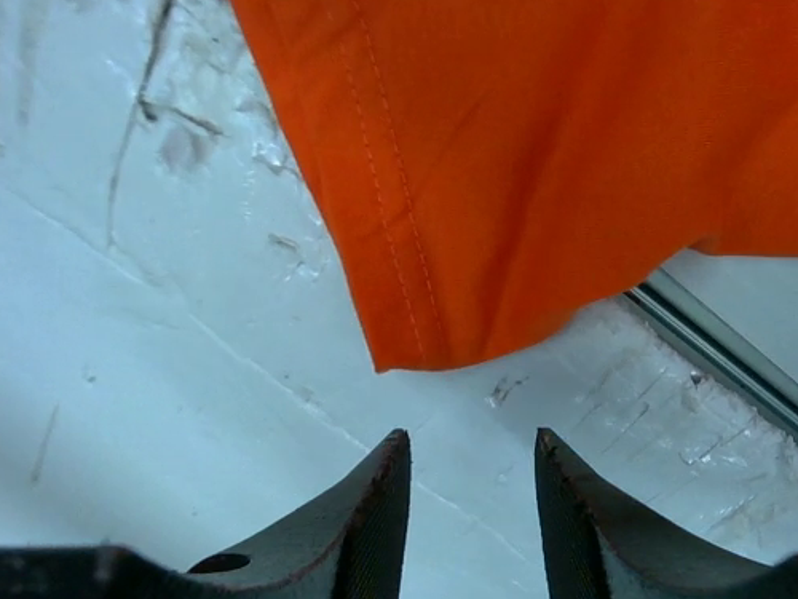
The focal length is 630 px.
Query: distance left right from fingers to the metal rail (m)? Number only. Use signs: + is right.
Result: +0.080
Query: remaining gripper advance to the metal rail (m)? Number only.
Result: 0.009
